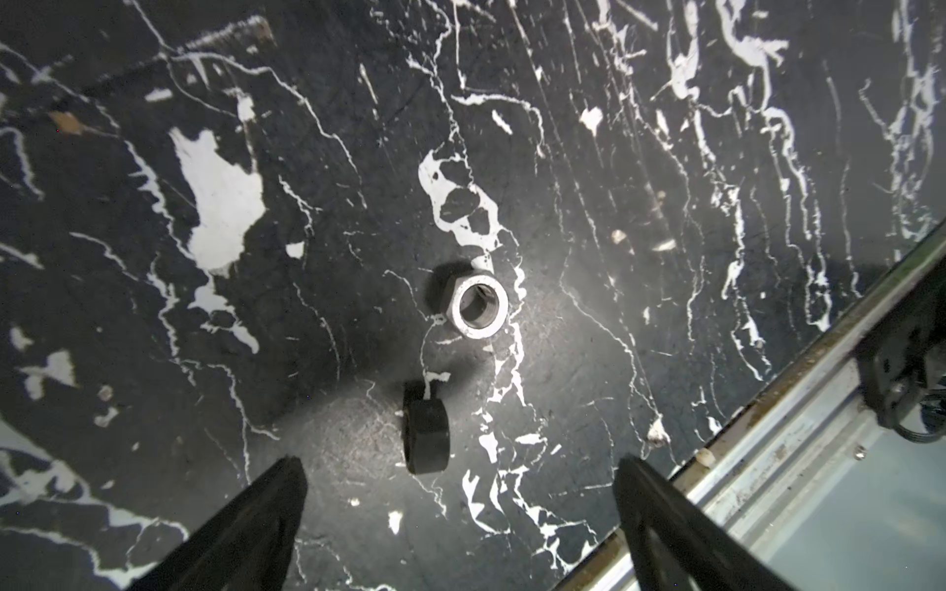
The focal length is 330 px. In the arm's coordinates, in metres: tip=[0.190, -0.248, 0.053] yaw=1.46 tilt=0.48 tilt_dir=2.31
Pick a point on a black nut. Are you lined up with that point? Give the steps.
Black nut: pixel (424, 440)
Spot straight below the gripper: (442, 435)
Error right in the image ≈ -0.006 m
Error up in the image ≈ -0.001 m
Image right, in the arm's axes = (cos(yaw), sin(yaw)) = (cos(1.46), sin(1.46)) = (0.111, 0.994)
Image up, in the arm's axes = (-sin(yaw), cos(yaw)) = (-0.994, 0.111)
Move = error right × image right + error up × image up = -0.006 × (0.111, 0.994) + (-0.001) × (-0.994, 0.111) = (0.000, -0.006) m
New position = tip + move = (0.190, -0.248) + (0.000, -0.006) = (0.190, -0.254) m
Length of the move = √(0.000² + (-0.006)²) = 0.006 m
Lined up (within 0.02 m)? 0.006 < 0.02, so yes
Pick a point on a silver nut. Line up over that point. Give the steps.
Silver nut: pixel (478, 308)
Spot straight below the gripper: (442, 435)
Error right in the image ≈ 0.022 m
Error up in the image ≈ 0.038 m
Image right, in the arm's axes = (cos(yaw), sin(yaw)) = (cos(1.46), sin(1.46)) = (0.111, 0.994)
Image up, in the arm's axes = (-sin(yaw), cos(yaw)) = (-0.994, 0.111)
Move = error right × image right + error up × image up = 0.022 × (0.111, 0.994) + 0.038 × (-0.994, 0.111) = (-0.035, 0.026) m
New position = tip + move = (0.190, -0.248) + (-0.035, 0.026) = (0.155, -0.222) m
Length of the move = √((-0.035)² + 0.026²) = 0.044 m
Lined up before the move (within 0.02 m)? 0.044 ≥ 0.02, so no
